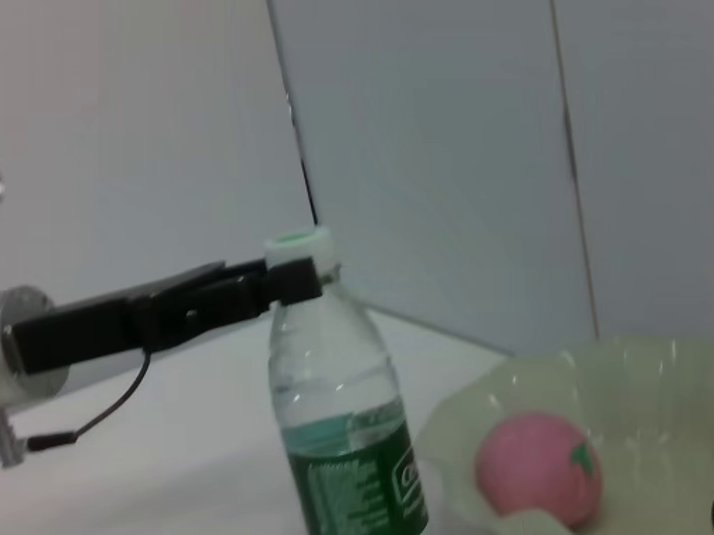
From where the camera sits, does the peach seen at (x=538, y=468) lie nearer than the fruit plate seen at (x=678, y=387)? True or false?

true

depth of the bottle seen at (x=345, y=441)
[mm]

About 386 mm from the camera.

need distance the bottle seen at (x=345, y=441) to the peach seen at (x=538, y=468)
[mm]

It's about 117 mm.

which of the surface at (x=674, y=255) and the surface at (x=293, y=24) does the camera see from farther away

That would be the surface at (x=293, y=24).

